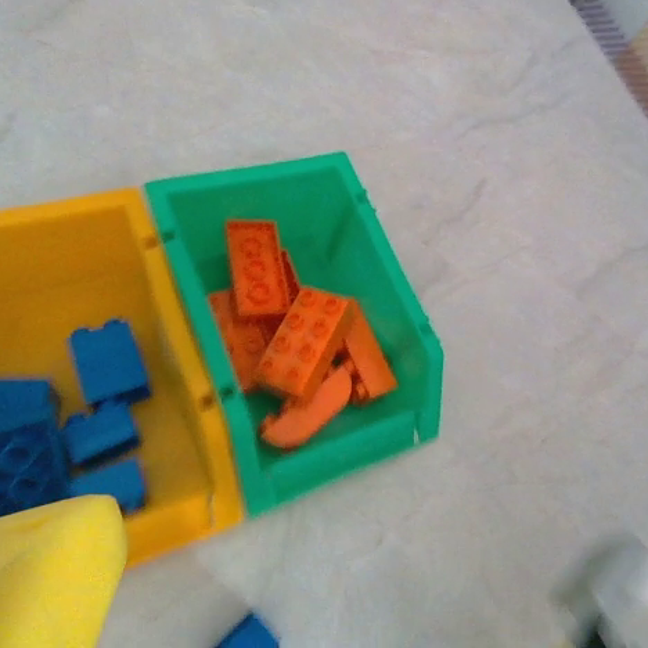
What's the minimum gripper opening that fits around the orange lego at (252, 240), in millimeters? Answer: Just about 31 millimeters.
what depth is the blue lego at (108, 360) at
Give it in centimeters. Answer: It's roughly 28.8 centimeters from the lens.
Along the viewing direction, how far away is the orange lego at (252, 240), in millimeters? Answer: Approximately 339 millimeters.
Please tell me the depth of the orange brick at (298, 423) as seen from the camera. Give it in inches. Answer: 12.0 inches.
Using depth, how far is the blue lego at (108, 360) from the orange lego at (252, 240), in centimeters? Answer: They're about 10.9 centimeters apart.
